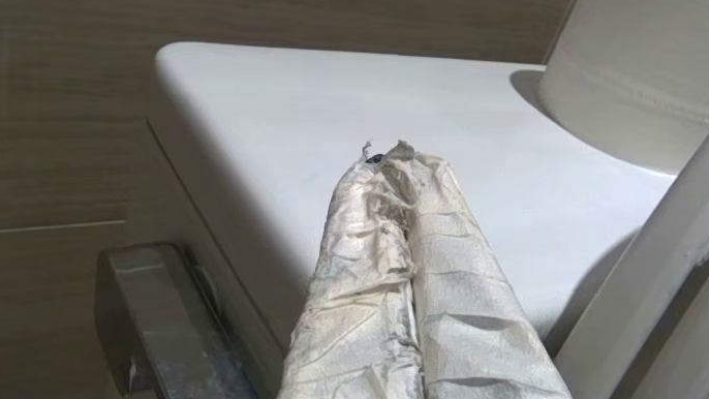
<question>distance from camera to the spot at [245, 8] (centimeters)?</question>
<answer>40.9 cm</answer>
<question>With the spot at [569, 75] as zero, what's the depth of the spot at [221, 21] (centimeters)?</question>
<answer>6.9 cm</answer>
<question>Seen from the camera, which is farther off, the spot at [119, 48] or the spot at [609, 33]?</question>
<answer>the spot at [119, 48]</answer>
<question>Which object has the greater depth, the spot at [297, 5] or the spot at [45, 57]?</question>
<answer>the spot at [297, 5]</answer>
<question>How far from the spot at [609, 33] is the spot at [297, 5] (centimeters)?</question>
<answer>20.0 cm</answer>
